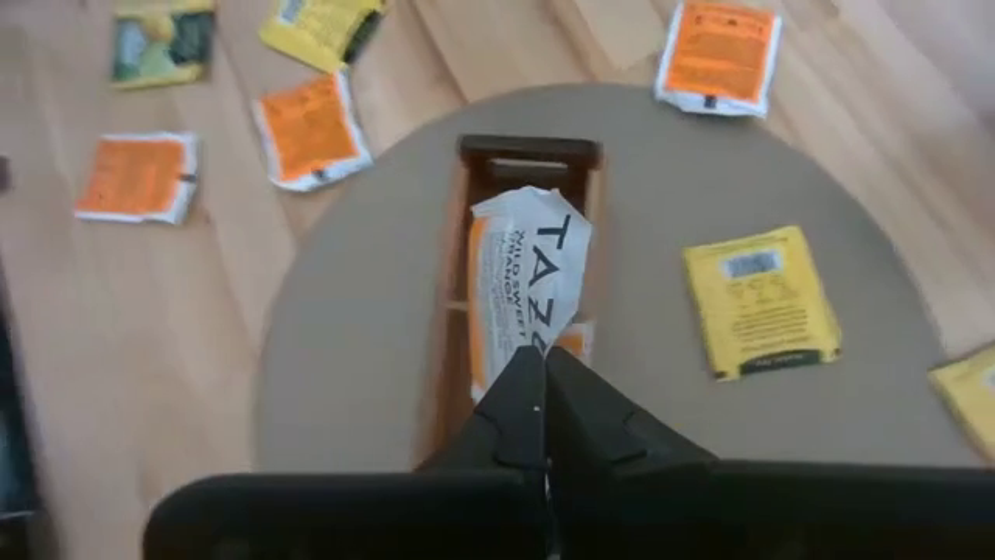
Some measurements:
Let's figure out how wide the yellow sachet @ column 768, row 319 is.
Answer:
6.5 cm
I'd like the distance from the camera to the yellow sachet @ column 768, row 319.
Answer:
26.8 cm
